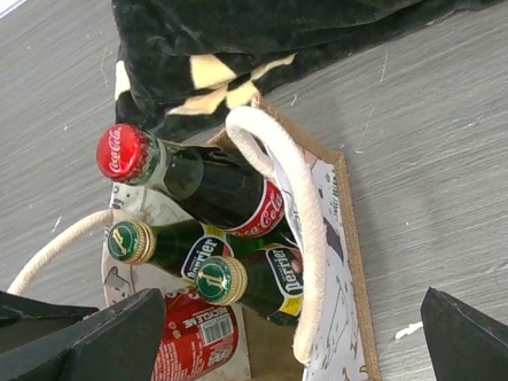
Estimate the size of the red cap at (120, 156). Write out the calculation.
Real size ~ 2.6 cm
Endpoints: (113, 179), (131, 125)
Size in the image = sqrt((131 - 113)**2 + (179 - 125)**2) = 57 px
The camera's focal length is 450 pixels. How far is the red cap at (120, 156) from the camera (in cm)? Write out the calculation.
Depth = focal length * real size / size in the image = 450 * 2.6 / 57 = 20.5 cm
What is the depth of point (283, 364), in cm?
41.5
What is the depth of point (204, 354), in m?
0.300
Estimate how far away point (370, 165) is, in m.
0.413
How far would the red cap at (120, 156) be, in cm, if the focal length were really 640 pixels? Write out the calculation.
Depth = focal length * real size / size in the image = 640 * 2.6 / 57 = 29.2 cm
